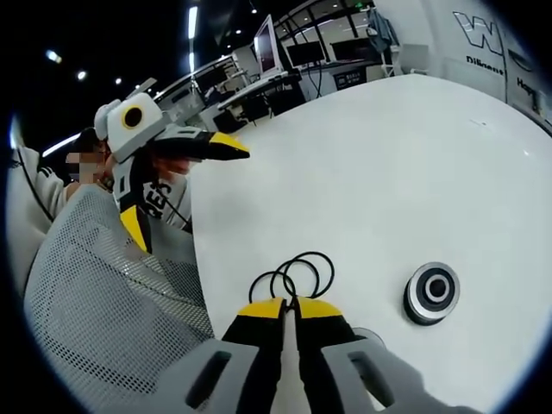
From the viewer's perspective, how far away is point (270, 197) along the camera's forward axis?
0.234m

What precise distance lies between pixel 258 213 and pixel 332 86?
1.995 meters

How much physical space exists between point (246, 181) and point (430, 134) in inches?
12.74

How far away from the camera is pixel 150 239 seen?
138mm

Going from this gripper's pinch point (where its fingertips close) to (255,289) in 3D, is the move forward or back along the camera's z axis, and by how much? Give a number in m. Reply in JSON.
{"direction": "forward", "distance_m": 0.028}

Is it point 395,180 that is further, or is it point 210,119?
point 210,119

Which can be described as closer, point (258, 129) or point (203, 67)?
point (258, 129)

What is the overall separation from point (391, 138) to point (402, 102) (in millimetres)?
225

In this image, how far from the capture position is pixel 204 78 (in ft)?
8.147

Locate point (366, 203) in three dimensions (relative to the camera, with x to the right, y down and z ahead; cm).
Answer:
(8.4, -0.8, 17.2)

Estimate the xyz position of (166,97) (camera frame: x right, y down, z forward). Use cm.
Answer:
(-326.9, -322.0, 357.5)

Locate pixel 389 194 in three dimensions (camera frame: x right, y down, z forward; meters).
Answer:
(0.111, -0.018, 0.169)

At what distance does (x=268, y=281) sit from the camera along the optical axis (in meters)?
0.155

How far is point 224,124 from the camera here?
326.2 cm

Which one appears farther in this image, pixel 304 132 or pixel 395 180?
pixel 304 132

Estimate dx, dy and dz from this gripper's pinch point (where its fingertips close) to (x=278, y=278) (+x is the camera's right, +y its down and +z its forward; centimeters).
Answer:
(-0.9, -0.3, 2.9)

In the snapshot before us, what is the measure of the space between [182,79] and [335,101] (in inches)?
212.42

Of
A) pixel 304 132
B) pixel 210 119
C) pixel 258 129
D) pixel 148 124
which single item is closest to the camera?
pixel 148 124

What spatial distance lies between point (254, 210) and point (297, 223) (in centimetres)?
6.5

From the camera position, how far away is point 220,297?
0.158 meters

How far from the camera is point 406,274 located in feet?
0.367

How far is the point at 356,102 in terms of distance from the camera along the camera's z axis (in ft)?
1.281

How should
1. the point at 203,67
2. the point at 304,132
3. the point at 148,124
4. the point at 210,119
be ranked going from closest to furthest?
the point at 148,124 < the point at 304,132 < the point at 210,119 < the point at 203,67

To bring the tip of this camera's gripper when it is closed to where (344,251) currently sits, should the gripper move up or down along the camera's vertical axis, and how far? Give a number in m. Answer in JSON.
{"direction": "up", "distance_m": 0.028}

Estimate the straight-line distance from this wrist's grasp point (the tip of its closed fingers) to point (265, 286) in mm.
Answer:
34

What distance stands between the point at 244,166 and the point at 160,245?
20.4 cm

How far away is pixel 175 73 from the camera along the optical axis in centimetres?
313.7
